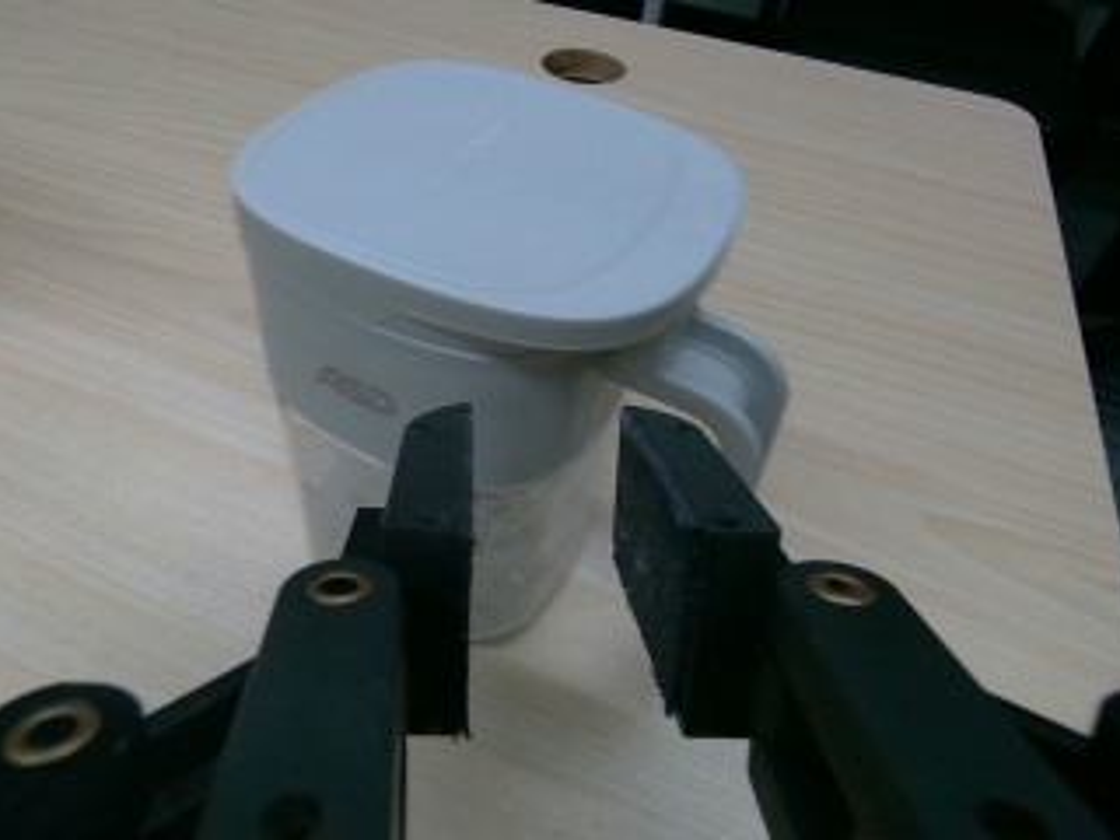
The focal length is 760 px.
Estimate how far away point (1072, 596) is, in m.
0.218
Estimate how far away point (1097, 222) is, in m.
1.565
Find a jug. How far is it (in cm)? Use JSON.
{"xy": [477, 246], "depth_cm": 12.3}
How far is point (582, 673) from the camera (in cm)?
19.5
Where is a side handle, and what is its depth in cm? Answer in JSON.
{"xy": [726, 386], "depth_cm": 13.7}
